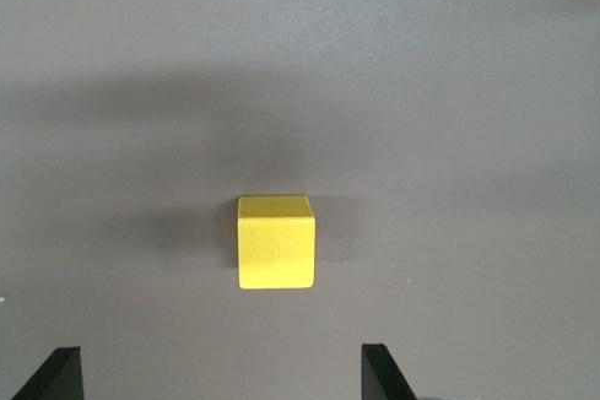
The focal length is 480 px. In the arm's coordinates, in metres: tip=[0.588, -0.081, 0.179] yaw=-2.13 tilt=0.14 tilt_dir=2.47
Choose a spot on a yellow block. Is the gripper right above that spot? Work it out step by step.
Yellow block: pixel (276, 225)
Spot straight below the gripper: (238, 207)
Error right in the picture ≈ 0.024 m
Error up in the picture ≈ -0.007 m
Picture right, in the arm's axes = (cos(yaw), sin(yaw)) = (cos(-2.13), sin(-2.13)) = (-0.531, -0.848)
Picture up, in the arm's axes = (-sin(yaw), cos(yaw)) = (0.848, -0.531)
Move = error right × picture right + error up × picture up = 0.024 × (-0.531, -0.848) + (-0.007) × (0.848, -0.531) = (-0.019, -0.017) m
Target = tip + move = (0.588, -0.081) + (-0.019, -0.017) = (0.569, -0.098) m
Distance to move = √((-0.019)² + (-0.017)²) = 0.025 m
Lined up (within 0.02 m)? 0.025 ≥ 0.02, so no
